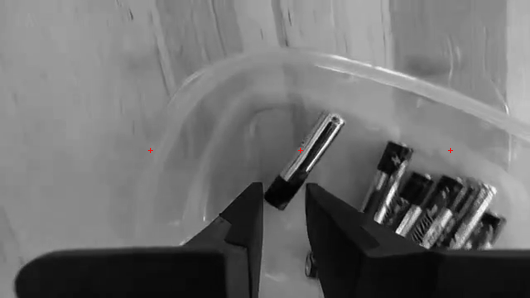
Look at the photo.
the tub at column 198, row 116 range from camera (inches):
4.0
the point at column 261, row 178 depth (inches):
4.2
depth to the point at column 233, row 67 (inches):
3.9
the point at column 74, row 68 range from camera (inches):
4.0
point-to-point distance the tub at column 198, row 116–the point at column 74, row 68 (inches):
2.0
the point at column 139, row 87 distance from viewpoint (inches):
4.0
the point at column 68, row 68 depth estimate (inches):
4.0
